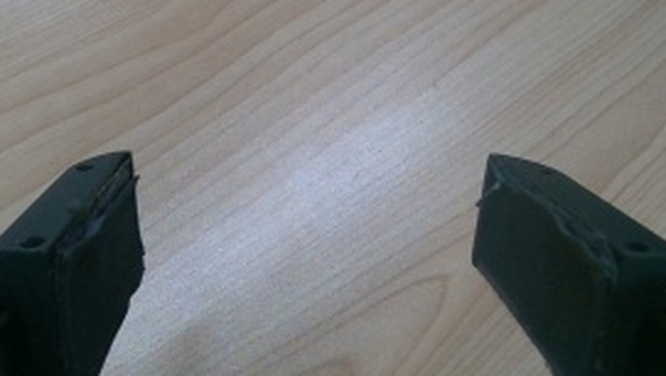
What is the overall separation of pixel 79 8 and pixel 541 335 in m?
0.182

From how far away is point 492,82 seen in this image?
0.665 feet

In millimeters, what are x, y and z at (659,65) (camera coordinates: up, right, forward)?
(48, 126, 221)

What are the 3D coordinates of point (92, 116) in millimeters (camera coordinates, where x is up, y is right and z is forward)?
(23, -79, 168)

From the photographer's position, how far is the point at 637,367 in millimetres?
82

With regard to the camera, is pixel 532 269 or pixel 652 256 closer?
pixel 652 256

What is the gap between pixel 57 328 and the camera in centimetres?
7.0

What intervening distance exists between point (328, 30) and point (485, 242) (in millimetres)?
116

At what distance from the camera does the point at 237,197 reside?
0.164 m

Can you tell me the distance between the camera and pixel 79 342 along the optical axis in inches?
2.95

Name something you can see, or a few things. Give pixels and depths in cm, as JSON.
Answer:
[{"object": "table", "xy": [308, 50], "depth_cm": 19.5}]

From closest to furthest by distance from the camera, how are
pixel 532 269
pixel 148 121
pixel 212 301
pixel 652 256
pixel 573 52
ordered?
pixel 652 256 → pixel 532 269 → pixel 212 301 → pixel 148 121 → pixel 573 52

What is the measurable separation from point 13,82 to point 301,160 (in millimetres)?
100

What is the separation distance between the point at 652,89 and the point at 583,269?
162 mm

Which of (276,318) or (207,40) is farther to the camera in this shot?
(207,40)

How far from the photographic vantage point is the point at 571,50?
0.217 meters

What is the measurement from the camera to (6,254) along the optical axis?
6.7 centimetres

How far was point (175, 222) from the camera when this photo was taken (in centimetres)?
15.6
